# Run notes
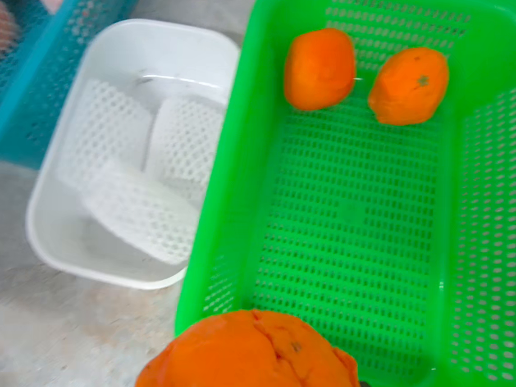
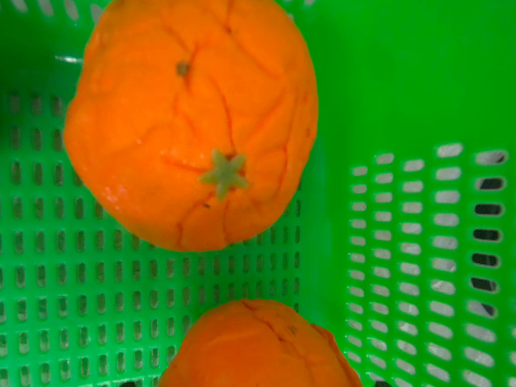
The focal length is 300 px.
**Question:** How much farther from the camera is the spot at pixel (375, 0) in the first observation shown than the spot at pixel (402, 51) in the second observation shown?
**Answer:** 8.2 inches

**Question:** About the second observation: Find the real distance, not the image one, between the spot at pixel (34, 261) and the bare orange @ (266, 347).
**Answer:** about 3.6 inches

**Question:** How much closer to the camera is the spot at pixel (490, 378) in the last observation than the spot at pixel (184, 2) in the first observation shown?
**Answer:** 13.2 inches

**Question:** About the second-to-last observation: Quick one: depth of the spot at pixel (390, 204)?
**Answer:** about 12.9 inches

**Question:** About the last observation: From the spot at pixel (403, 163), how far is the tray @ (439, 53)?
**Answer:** about 1.4 inches

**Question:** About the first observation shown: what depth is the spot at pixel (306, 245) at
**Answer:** about 12.4 inches

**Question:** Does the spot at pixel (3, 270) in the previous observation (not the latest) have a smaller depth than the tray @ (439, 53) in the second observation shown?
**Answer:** no

